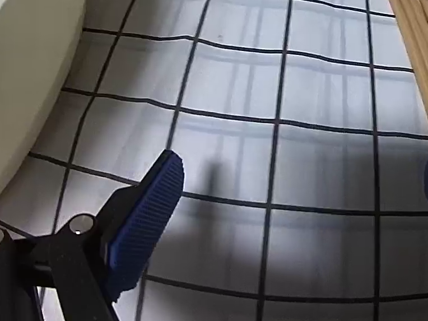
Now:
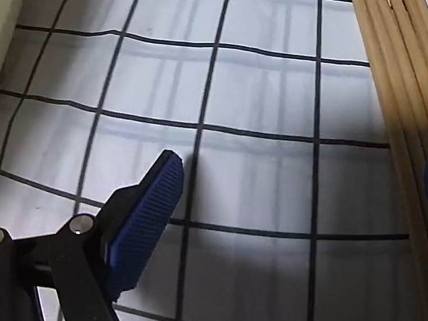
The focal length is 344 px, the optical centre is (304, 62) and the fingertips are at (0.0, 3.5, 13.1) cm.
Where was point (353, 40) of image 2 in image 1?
[398, 49]
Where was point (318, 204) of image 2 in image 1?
[379, 187]
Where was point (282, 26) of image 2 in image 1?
[339, 36]
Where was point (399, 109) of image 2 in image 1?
out of view
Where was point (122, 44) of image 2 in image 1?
[196, 49]
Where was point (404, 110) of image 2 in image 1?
out of view
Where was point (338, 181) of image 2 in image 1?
[394, 167]
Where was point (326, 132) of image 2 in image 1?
[382, 126]
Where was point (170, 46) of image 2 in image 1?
[241, 51]
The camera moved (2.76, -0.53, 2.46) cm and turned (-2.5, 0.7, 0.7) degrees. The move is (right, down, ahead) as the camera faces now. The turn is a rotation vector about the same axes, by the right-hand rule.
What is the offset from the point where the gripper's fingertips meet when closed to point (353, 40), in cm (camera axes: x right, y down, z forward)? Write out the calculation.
Match in image 1: (398, 49)
Lens distortion: too large to triangulate
Depth by eye: about 16.7 cm
Right of the camera = (x - centre x) * depth / focal length = (353 - 304) * 16.7 / 344 = 2.4 cm
Down from the camera = (y - centre y) * depth / focal length = (40 - 62) * 16.7 / 344 = -1.1 cm
From the fingertips = (right, down, depth) - fingertips = (2.4, -1.1, 16.7) - (0.0, 3.5, 13.1) = (2.4, -4.6, 3.6) cm
Between the fingers? no
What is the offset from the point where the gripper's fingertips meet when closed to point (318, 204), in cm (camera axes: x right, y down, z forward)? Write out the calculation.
Match in image 1: (379, 187)
Lens distortion: too large to triangulate
Depth by eye: about 12.4 cm
Right of the camera: about 0.5 cm
Down from the camera: about 5.4 cm
From the fingertips = (right, down, depth) - fingertips = (0.5, 5.4, 12.4) - (0.0, 3.5, 13.1) = (0.5, 1.9, -0.7) cm
Between the fingers? maybe
